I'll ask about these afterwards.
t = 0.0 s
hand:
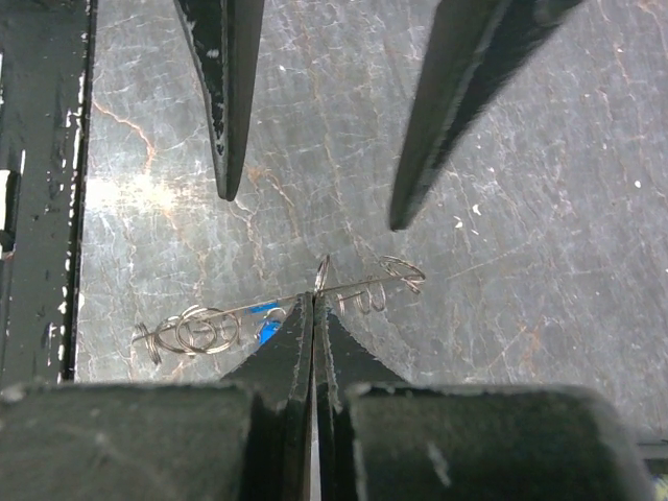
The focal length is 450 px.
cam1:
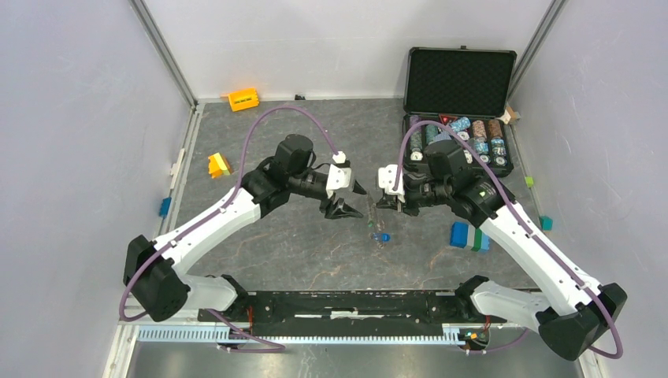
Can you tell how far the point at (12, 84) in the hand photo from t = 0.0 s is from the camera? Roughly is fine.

14 inches

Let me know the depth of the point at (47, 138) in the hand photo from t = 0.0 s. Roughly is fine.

14 inches

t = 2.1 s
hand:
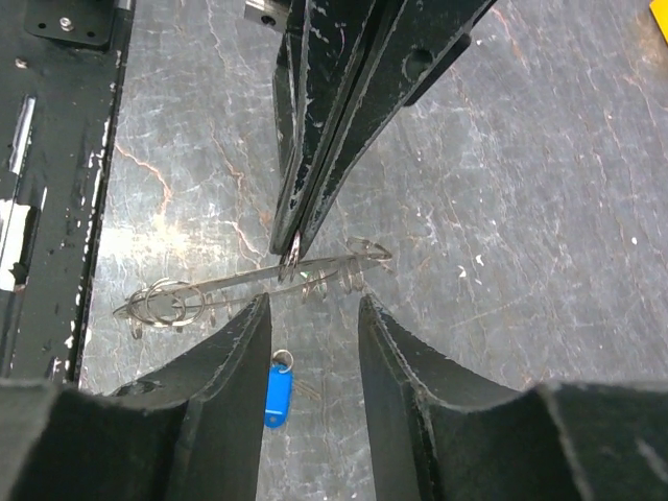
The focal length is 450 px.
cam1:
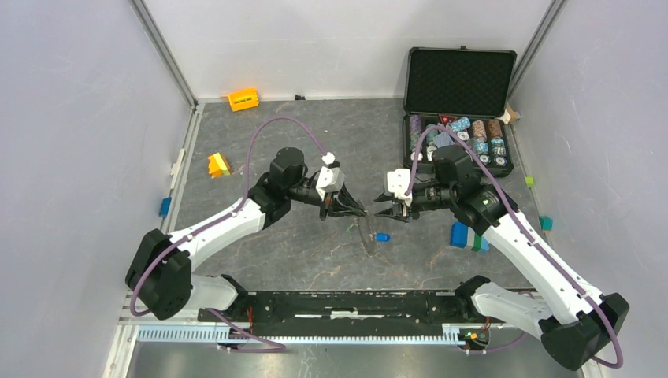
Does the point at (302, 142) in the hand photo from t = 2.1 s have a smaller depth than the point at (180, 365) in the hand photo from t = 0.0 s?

yes

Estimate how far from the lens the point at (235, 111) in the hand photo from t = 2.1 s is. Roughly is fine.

17 inches

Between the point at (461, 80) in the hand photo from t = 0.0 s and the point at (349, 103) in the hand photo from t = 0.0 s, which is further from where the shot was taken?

the point at (349, 103) in the hand photo from t = 0.0 s

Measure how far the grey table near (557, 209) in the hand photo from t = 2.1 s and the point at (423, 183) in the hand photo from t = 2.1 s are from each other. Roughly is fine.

6 inches

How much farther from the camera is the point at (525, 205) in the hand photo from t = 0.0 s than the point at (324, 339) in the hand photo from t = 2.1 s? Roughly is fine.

3 inches

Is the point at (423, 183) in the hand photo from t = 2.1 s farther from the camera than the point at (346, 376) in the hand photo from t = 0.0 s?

yes

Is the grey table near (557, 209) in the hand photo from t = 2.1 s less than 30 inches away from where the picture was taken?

yes

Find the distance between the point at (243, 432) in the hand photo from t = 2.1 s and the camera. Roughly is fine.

4 inches

